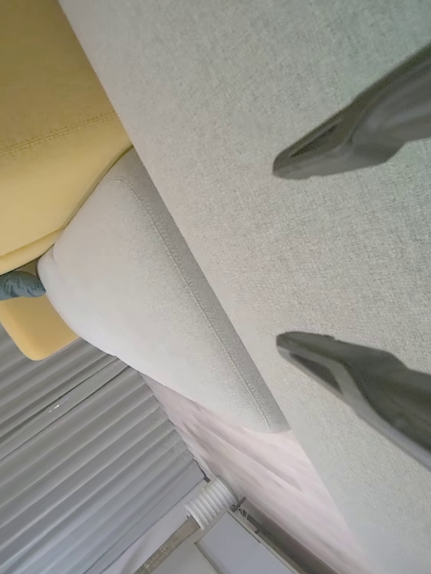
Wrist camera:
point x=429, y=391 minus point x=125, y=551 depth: -12.3ft
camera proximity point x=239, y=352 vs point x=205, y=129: point x=205, y=129
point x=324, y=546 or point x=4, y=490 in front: point x=324, y=546
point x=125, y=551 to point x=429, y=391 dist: 15.0ft
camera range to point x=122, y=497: 12.6ft
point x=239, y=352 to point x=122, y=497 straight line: 12.5ft
